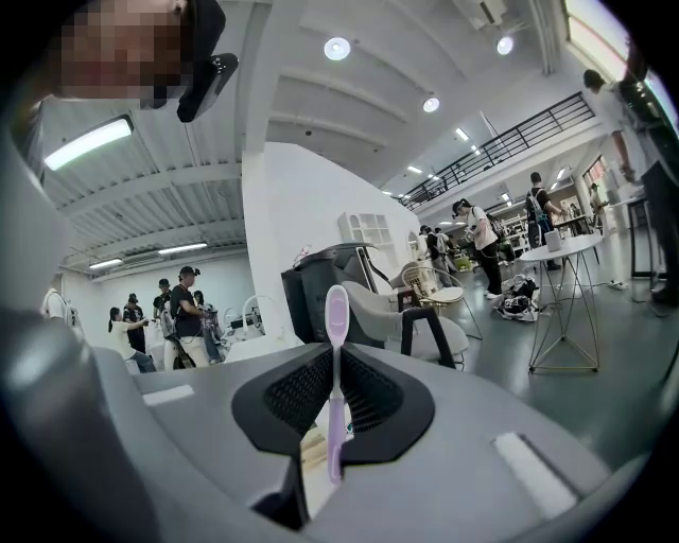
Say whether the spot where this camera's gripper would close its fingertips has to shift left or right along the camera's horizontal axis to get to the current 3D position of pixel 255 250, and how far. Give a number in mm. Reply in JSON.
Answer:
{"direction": "left", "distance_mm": 740}

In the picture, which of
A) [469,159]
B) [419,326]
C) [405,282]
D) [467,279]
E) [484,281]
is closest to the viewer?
[419,326]

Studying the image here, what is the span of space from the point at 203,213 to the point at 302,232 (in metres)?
2.089

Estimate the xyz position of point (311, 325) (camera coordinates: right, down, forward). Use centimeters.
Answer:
(-28.2, 54.5, 143.6)

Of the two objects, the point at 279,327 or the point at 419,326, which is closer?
the point at 419,326

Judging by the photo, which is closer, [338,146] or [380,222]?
[380,222]

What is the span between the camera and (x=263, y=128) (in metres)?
1.134

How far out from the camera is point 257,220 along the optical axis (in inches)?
52.22

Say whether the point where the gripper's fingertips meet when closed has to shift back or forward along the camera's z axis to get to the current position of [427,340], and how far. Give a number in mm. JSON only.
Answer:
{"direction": "forward", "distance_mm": 490}

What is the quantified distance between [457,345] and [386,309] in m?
0.449

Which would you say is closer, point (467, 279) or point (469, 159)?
point (467, 279)

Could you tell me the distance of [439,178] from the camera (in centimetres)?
484.6

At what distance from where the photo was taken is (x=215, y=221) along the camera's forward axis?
2765 mm

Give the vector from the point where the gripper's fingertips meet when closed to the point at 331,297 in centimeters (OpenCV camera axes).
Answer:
(0.0, -3.2, 0.3)

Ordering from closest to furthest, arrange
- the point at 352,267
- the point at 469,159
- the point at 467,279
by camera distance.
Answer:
the point at 352,267 → the point at 467,279 → the point at 469,159

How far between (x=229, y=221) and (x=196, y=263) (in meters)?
1.707

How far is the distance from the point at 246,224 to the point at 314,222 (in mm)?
1255

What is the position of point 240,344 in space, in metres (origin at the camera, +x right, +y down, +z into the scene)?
(-0.776, 0.594, 1.042)

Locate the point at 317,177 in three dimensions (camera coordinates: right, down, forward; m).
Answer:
(-0.426, -1.596, 2.638)

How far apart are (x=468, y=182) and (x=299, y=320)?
5.376m

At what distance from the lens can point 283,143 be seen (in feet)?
8.099

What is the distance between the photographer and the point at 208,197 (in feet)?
6.692

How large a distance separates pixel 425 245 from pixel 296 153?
11.651 ft

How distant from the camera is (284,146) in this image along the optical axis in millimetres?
2461

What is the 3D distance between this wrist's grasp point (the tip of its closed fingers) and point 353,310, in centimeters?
64.8

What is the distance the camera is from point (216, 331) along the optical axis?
2877 mm

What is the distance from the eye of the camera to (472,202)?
157.15 inches
